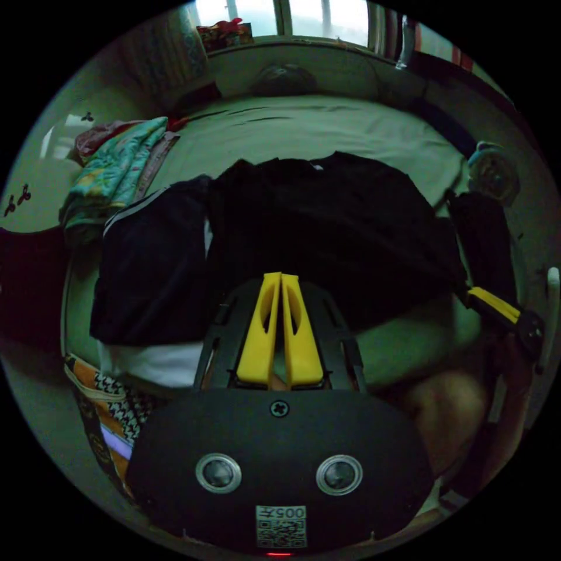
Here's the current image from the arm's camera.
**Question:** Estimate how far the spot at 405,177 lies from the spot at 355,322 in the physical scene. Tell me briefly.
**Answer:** Roughly 39.5 centimetres.

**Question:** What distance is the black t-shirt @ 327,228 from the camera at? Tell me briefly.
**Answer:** 26.7 centimetres, roughly.

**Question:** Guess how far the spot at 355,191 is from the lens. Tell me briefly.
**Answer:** Estimated at 28.7 centimetres.

